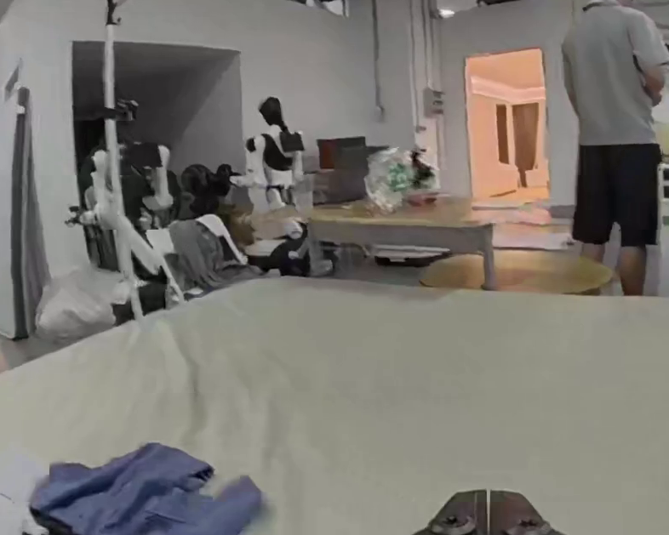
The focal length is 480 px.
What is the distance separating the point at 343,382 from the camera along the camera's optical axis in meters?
0.698

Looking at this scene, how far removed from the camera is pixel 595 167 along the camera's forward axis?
182.5 cm

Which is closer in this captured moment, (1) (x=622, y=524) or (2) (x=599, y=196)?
(1) (x=622, y=524)

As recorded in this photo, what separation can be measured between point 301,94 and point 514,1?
3.055 metres

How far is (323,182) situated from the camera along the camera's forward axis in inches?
70.42

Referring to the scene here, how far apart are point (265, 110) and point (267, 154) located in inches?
15.02

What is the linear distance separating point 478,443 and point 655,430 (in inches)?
7.90

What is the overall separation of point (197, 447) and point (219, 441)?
28 millimetres

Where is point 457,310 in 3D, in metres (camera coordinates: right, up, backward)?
(0.255, -0.089, -0.986)

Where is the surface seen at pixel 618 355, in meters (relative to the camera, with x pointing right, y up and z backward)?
(0.420, -0.135, -0.628)

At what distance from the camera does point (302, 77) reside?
5580 mm

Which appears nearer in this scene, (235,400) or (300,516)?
(300,516)

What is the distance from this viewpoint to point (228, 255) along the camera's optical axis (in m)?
2.403

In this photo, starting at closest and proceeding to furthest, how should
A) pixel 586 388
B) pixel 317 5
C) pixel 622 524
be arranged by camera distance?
pixel 622 524 → pixel 586 388 → pixel 317 5

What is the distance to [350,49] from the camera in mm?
6063

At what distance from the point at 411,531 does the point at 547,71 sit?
20.836 feet

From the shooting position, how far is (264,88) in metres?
5.221

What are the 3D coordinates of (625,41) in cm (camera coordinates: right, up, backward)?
(108.8, 93.6, -154.2)

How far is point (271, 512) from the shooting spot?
16.80 inches

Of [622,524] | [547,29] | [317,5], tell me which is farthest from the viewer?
[317,5]

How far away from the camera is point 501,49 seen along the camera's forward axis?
574.5 cm

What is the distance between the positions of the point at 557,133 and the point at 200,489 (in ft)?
20.346

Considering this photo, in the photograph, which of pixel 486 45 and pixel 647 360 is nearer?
pixel 647 360
